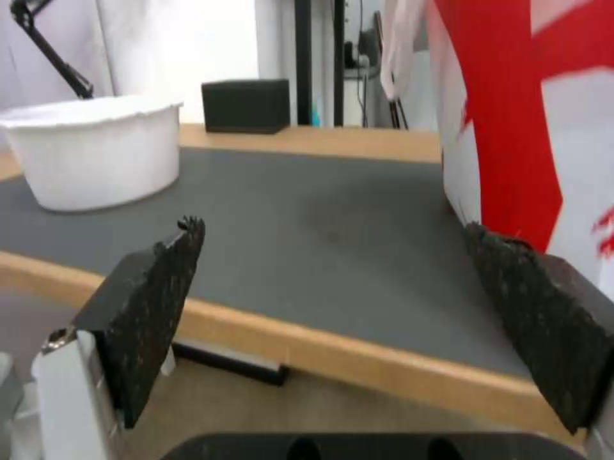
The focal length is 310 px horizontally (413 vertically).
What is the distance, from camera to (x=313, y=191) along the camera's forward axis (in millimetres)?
464

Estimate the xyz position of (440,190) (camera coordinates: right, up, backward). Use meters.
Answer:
(0.193, 0.047, -0.458)

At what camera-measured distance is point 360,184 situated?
1.597ft

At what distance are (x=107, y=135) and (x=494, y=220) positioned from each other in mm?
418

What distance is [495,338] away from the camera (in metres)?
0.227

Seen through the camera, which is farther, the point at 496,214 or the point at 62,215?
the point at 62,215

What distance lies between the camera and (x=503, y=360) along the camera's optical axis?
21.1 centimetres

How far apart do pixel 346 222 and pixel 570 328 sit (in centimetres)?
30.9

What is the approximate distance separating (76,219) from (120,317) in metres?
0.433

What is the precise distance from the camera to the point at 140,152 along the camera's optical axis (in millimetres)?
415

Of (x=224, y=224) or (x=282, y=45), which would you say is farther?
(x=282, y=45)

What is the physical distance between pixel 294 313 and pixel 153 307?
17.3 centimetres

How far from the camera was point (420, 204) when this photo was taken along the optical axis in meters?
0.419

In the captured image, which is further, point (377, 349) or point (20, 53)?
point (20, 53)

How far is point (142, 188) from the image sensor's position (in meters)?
0.438

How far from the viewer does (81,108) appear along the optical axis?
20.52 inches

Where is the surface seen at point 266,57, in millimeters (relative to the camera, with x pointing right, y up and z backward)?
(-129, 397, -931)

